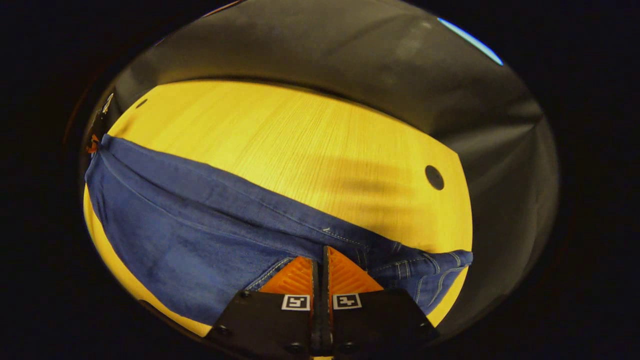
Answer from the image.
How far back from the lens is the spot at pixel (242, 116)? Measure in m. 0.191 metres.
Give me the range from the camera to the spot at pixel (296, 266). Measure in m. 0.105 metres.
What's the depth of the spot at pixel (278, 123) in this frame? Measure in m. 0.196 metres.
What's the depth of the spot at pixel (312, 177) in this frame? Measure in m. 0.173 metres.
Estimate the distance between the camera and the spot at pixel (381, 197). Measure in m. 0.185 metres.
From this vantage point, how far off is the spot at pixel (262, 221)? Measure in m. 0.141 metres.
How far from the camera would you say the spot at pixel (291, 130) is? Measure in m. 0.196 metres.
